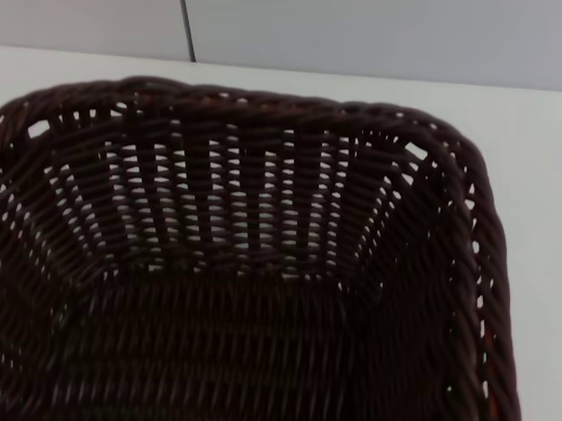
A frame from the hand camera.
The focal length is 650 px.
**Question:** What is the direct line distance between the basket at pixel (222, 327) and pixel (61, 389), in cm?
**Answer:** roughly 8.2 centimeters

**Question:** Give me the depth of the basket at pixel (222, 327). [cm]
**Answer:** It's roughly 33.3 centimeters from the lens.

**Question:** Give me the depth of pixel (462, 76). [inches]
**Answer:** Close to 17.7 inches.

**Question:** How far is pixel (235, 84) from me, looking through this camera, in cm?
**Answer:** Roughly 47.4 centimeters.

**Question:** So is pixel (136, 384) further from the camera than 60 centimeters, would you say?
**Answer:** No.

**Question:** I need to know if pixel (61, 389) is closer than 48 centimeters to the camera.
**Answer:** Yes.

